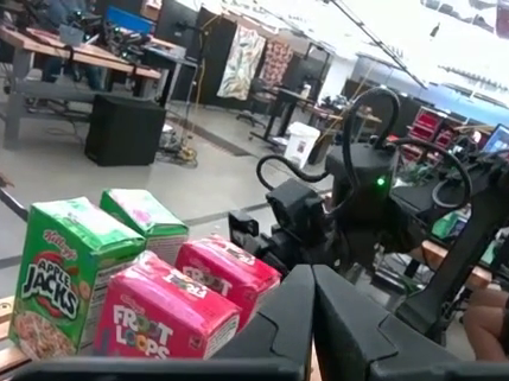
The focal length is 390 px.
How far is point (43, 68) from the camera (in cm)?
312.2
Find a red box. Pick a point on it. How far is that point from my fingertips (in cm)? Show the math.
Where the fingertips would meet: at (316, 284), depth: about 11.0 cm
Red box: at (167, 319), depth: about 21.7 cm
Forward = object depth - fingertip depth = 21.7 - 11.0 = 10.7 cm
Right of the fingertips: about -7.4 cm
Down from the fingertips: about 3.9 cm
Straight-line distance = sqrt(forward^2 + right^2 + down^2) = sqrt(10.7^2 + (-7.4)^2 + 3.9^2) = 13.6 cm
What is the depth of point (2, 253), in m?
1.929
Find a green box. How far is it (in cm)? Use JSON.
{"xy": [81, 247], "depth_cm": 25.0}
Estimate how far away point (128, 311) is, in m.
0.227
